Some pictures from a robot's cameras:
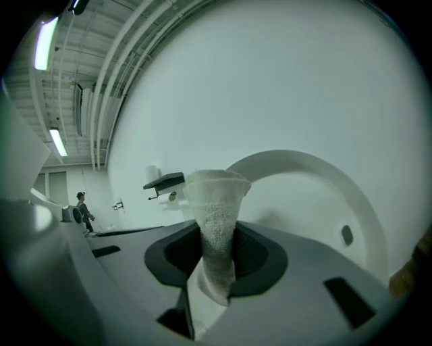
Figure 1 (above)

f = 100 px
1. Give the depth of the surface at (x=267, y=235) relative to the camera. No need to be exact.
Approximately 6 cm.
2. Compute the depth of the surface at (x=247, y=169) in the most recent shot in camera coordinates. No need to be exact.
The camera is 19 cm from the surface at (x=247, y=169) in the most recent shot.
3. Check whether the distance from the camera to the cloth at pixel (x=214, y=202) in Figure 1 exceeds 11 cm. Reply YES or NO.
NO
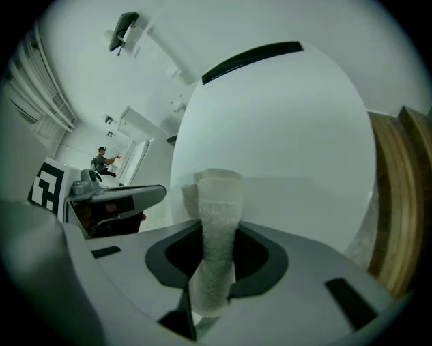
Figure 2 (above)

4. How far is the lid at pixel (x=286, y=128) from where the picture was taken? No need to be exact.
It's roughly 11 cm from the lens.
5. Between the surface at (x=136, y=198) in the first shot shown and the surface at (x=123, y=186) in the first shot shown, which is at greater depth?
Farther: the surface at (x=123, y=186) in the first shot shown
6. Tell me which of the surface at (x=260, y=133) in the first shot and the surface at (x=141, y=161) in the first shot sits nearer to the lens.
That would be the surface at (x=260, y=133) in the first shot.
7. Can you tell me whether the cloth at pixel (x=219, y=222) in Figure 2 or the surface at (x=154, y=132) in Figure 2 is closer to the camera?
The cloth at pixel (x=219, y=222) in Figure 2, I think.
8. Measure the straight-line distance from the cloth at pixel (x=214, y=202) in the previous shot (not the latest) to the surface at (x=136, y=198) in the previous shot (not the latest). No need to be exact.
Somewhere around 112 cm.
